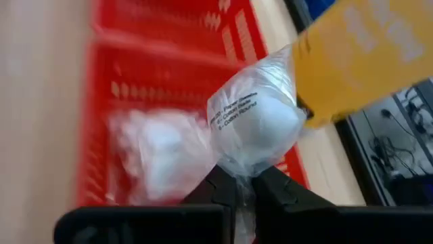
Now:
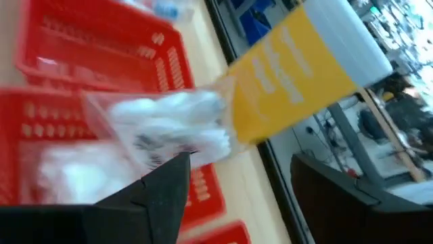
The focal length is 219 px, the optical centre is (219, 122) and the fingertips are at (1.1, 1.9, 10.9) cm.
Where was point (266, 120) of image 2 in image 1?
[356, 89]
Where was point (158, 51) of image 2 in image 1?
[224, 19]
